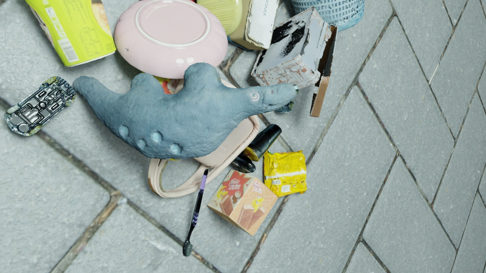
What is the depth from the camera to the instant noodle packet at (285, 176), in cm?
82.8
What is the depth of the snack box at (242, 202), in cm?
71.3
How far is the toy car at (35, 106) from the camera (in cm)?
52.3
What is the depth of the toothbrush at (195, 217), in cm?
66.5
